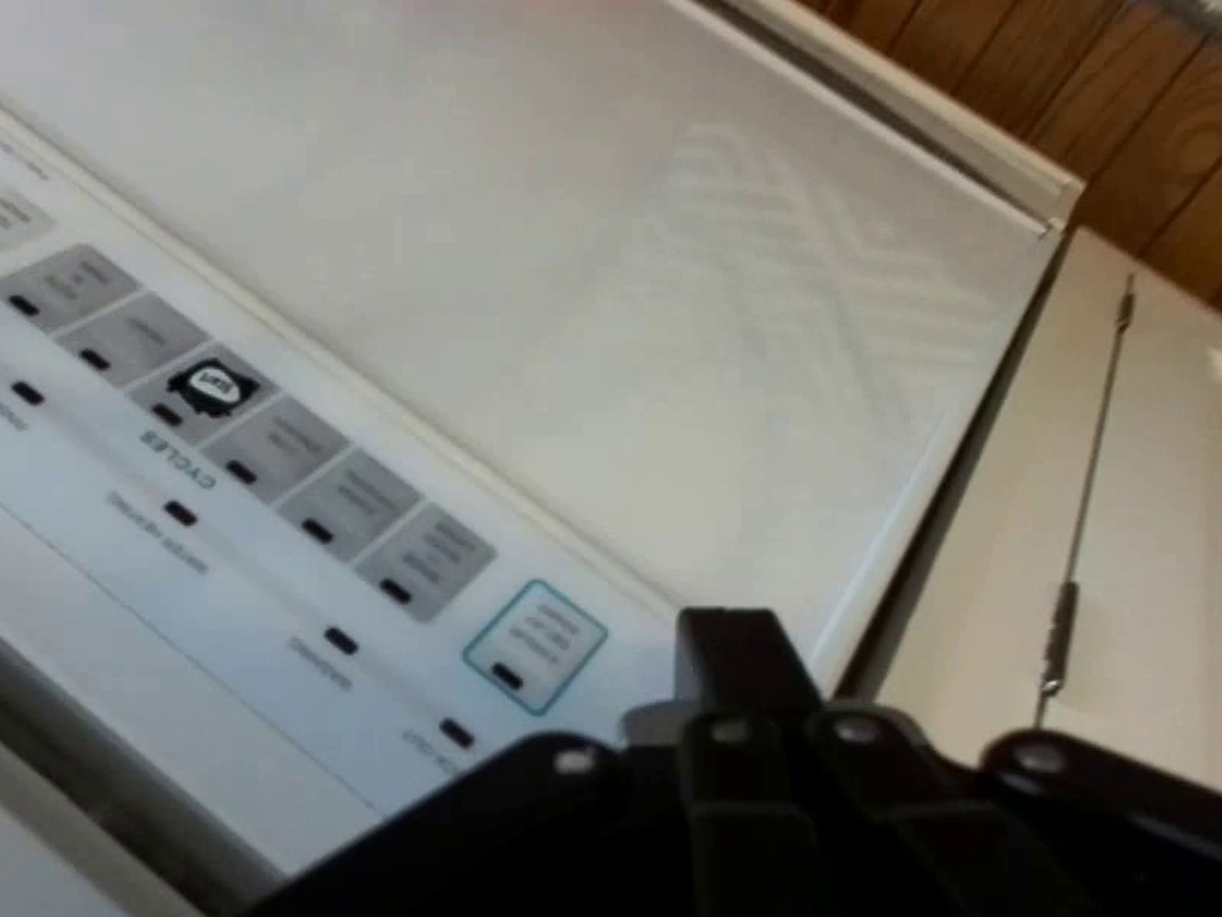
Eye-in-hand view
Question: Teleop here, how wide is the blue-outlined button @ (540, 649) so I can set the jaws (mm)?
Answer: The span of the blue-outlined button @ (540, 649) from edge to edge is 18 mm.

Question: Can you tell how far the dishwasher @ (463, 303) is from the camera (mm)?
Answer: The distance between the lens and the dishwasher @ (463, 303) is 282 mm.

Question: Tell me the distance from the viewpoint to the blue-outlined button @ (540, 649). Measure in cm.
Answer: The distance between the lens and the blue-outlined button @ (540, 649) is 20.0 cm.

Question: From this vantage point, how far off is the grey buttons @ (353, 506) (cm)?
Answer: Looking through the camera, the grey buttons @ (353, 506) is about 20.6 cm away.

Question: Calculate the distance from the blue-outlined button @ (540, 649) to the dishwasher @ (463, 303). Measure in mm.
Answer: The actual distance between the blue-outlined button @ (540, 649) and the dishwasher @ (463, 303) is close to 116 mm.

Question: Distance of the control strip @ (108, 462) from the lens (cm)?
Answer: Measured from the camera, the control strip @ (108, 462) is 19.4 cm away.

